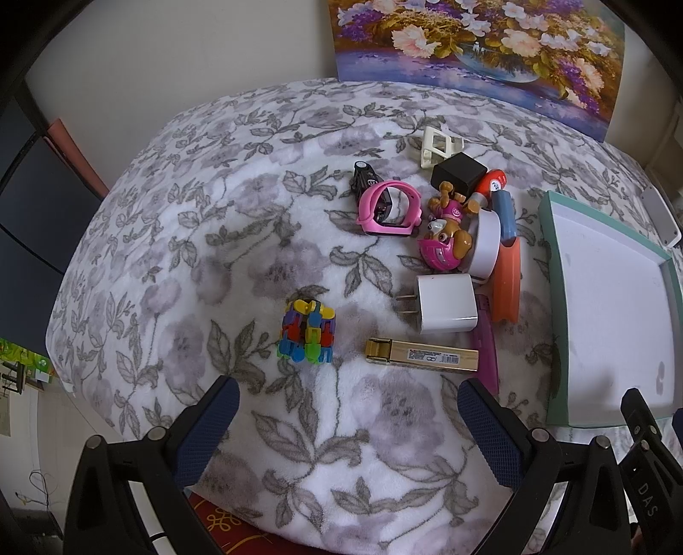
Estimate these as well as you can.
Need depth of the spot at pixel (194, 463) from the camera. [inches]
Roughly 2.5 inches from the viewpoint.
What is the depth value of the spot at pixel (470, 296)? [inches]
Close to 6.8 inches.
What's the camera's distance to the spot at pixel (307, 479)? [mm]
The depth is 159 millimeters.
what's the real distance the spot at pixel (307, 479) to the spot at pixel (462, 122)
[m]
About 0.440 meters apart.
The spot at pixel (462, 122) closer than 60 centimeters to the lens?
yes
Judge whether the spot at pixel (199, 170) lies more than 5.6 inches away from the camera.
yes
